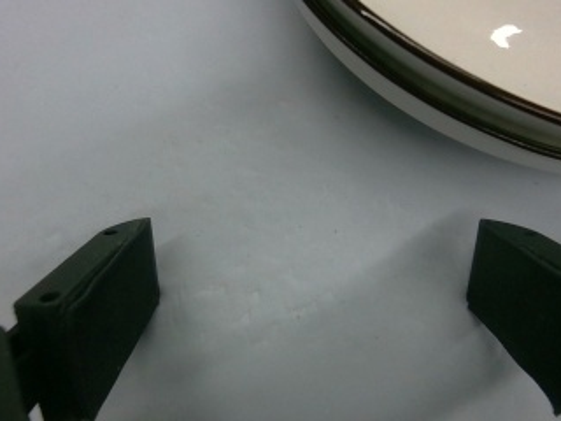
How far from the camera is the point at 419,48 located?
0.07 metres

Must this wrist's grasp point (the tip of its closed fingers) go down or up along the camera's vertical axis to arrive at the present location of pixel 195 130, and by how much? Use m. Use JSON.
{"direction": "up", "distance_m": 0.032}

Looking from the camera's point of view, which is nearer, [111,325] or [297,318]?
[111,325]

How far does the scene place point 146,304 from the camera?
3.29 inches

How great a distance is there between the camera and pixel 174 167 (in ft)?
0.37

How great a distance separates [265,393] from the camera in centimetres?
9.4

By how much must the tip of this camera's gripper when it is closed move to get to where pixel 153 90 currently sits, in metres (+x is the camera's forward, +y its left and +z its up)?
(0.006, 0.050, 0.045)

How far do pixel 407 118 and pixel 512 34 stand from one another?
0.131 feet

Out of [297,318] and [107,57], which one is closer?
[297,318]

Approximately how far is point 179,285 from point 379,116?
0.251 ft

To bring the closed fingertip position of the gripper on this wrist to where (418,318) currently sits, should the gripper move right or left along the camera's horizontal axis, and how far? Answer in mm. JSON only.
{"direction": "right", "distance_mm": 26}

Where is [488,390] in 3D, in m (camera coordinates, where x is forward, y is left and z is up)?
(0.094, -0.052, -0.045)

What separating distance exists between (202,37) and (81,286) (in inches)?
3.71

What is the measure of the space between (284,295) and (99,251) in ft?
0.16

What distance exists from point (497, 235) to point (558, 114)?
0.03 m

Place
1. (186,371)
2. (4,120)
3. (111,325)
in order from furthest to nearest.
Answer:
1. (4,120)
2. (186,371)
3. (111,325)

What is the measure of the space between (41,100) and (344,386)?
0.404 ft

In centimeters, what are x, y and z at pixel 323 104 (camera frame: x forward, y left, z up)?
(11.8, -1.3, 3.3)

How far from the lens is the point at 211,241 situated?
0.347 feet

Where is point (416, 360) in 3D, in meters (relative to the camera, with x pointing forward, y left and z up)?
(0.096, -0.035, -0.038)

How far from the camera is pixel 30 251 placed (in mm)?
105

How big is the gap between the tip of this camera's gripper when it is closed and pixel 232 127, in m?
0.04

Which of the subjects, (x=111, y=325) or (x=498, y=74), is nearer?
(x=111, y=325)

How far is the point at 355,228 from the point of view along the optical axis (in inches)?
4.18

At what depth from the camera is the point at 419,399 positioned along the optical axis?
94mm

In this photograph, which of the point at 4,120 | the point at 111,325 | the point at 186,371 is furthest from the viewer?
the point at 4,120

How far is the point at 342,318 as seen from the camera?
9.9 cm
